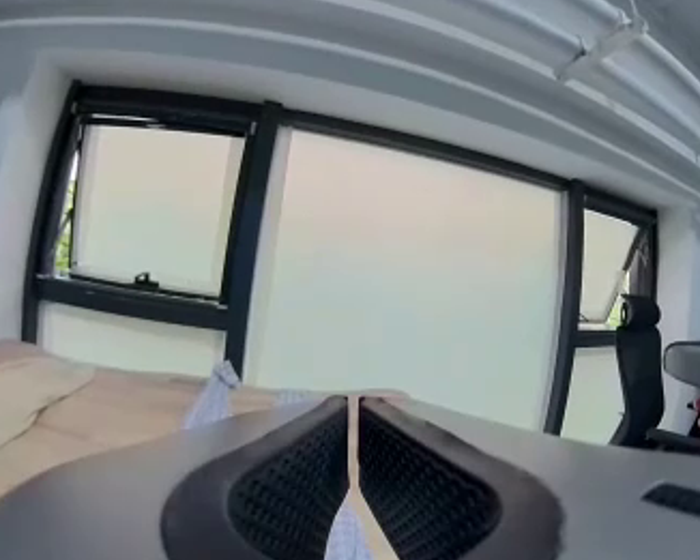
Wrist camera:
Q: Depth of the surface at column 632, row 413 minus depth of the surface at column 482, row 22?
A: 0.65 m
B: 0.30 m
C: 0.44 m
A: B
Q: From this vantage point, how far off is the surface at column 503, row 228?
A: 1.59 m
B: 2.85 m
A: A
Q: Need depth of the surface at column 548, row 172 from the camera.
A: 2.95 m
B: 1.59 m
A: B
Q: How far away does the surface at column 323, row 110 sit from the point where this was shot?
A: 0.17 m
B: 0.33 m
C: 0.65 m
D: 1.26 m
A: D
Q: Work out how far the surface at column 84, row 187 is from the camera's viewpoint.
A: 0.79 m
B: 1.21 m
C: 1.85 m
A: B
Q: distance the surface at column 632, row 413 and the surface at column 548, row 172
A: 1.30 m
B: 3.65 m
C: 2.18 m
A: A
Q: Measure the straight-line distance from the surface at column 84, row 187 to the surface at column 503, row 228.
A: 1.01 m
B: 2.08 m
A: B
